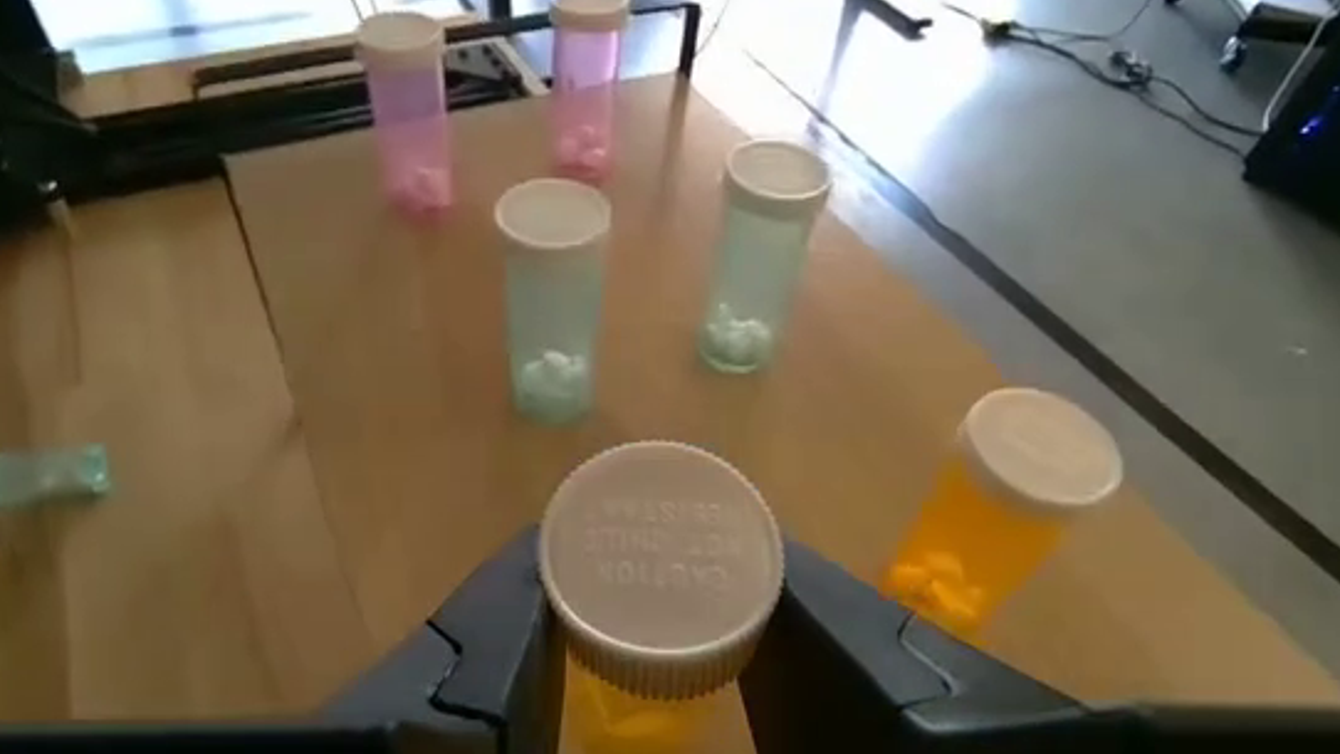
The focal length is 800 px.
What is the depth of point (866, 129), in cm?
225.7
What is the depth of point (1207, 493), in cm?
145.9
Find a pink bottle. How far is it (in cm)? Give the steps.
Location: (399, 33)
Opposite edges: (375, 115), (447, 111)
Apparent span = √((447 - 375)² + (115 - 111)²) = 72 px
Physical span ≈ 2.3 cm
Depth = focal length × physical span / apparent span = 800 × 2.3 / 72 = 25.6 cm
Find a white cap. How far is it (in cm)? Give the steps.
Location: (592, 6)
Opposite edges: (552, 7), (629, 7)
Apparent span = 629 - 552 = 77 px
Physical span ≈ 2.5 cm
Depth = focal length × physical span / apparent span = 800 × 2.5 / 77 = 26.0 cm
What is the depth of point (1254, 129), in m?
2.327
